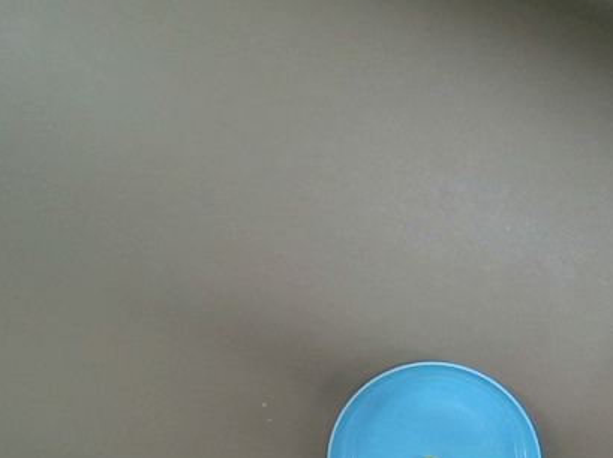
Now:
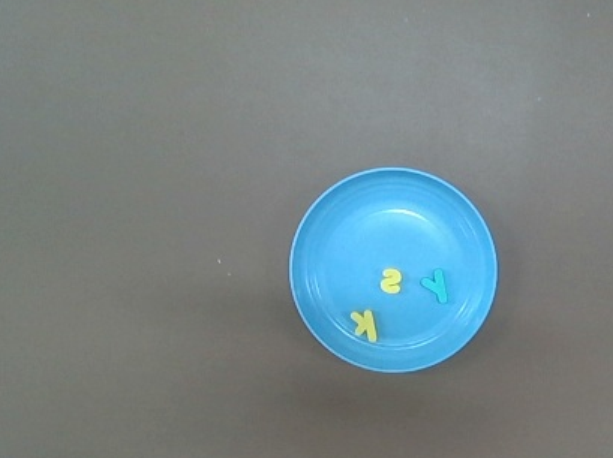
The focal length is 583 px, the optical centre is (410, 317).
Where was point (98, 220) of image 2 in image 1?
[160, 337]
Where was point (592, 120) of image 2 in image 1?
out of view
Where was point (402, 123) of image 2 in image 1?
[478, 322]
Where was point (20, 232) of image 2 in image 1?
[84, 328]
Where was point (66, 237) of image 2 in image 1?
[125, 344]
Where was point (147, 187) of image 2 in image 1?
[216, 319]
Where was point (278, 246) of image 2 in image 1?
[325, 406]
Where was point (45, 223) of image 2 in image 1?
[110, 326]
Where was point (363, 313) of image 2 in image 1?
out of view
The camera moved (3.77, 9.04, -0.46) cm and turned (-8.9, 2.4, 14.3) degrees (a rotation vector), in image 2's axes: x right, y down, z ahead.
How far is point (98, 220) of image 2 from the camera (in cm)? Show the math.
Match in image 1: (160, 337)
Lens distortion: small
Without the rotation = (160, 337) rotated by (8.9, -2.4, -14.3) degrees = (133, 312)
Shift in y = 312 − 220 = 92 px
Pixels from centre = 312 − 317 = -5 px
Depth = (focal length × move down − pixels from centre × move ahead) ÷ shift = (583 × 9.04 − (-5) × (-0.46)) ÷ 92 = (5270.32 − 2.3) ÷ 92 = 5268.02 ÷ 92 = 57.3 cm
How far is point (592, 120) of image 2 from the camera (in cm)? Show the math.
Match in image 1: out of view, so can't triangulate
Depth by eye ≈ 54.8 cm
